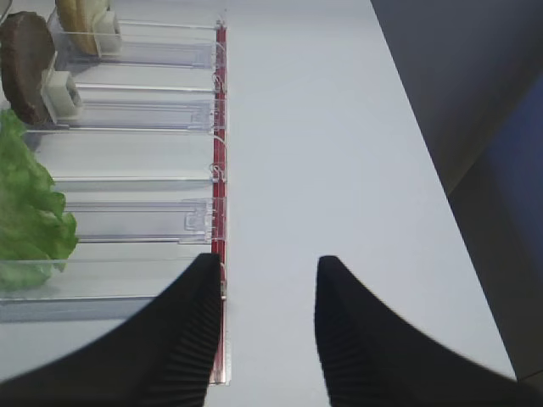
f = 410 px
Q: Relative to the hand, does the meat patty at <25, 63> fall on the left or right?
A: Left
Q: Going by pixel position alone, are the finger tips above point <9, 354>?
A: Yes
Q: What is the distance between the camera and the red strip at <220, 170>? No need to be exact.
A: 36 cm
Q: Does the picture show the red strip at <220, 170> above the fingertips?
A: Yes
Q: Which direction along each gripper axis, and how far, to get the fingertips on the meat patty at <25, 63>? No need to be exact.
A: 18 cm to the left; 4 cm up; 22 cm forward
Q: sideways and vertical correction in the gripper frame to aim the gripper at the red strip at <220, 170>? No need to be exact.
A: 5 cm to the left; 5 cm down
